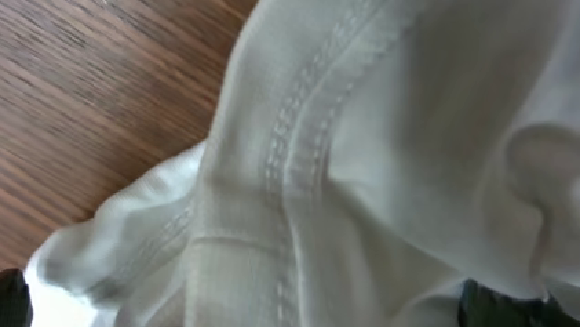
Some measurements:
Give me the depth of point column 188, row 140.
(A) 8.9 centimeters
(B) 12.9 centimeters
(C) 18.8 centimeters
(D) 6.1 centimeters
A
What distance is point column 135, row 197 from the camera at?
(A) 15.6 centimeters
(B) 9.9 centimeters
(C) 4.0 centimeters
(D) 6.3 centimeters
B
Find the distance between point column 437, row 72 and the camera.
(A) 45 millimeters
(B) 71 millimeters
B
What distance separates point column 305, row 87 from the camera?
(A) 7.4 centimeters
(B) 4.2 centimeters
A
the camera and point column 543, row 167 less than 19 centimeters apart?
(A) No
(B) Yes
B
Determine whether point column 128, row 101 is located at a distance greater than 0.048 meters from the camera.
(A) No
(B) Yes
B
